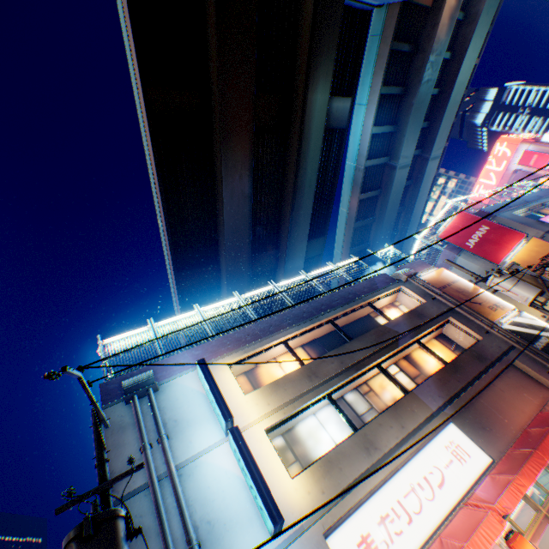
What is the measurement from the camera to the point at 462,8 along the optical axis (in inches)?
964

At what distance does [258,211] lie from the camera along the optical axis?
1013 inches

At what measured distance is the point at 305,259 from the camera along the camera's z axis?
33.2 meters

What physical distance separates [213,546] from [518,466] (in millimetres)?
8844

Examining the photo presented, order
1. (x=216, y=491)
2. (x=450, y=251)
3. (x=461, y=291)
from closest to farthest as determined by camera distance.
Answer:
(x=216, y=491)
(x=461, y=291)
(x=450, y=251)

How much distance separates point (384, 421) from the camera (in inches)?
376

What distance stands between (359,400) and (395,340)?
3272 mm

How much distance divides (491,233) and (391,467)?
58.0 ft

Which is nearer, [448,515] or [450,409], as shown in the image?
[448,515]

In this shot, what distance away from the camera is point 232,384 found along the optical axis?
10305 millimetres

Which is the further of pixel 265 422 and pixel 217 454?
pixel 265 422

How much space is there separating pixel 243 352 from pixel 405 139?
88.2ft

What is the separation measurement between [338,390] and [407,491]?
3.68 meters

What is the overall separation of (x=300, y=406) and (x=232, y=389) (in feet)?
8.44

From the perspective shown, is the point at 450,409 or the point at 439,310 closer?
the point at 450,409

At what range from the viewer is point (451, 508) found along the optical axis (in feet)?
25.8

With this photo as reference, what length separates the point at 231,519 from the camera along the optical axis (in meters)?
7.18

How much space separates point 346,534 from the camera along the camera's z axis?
7254 mm

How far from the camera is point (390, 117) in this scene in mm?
26797

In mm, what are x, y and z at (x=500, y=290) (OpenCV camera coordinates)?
(9585, 673, 11641)

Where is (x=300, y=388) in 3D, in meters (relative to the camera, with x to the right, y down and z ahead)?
(0.99, 4.30, 10.38)

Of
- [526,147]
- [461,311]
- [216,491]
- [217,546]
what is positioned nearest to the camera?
[217,546]

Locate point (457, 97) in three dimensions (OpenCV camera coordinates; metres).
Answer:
(18.69, -18.08, 28.02)
